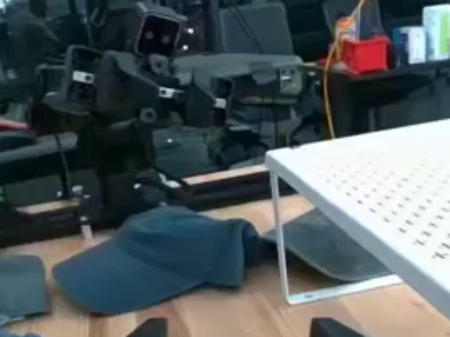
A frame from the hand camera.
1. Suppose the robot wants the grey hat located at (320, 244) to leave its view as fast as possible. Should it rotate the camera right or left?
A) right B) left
B
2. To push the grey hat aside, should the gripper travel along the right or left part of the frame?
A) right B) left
A
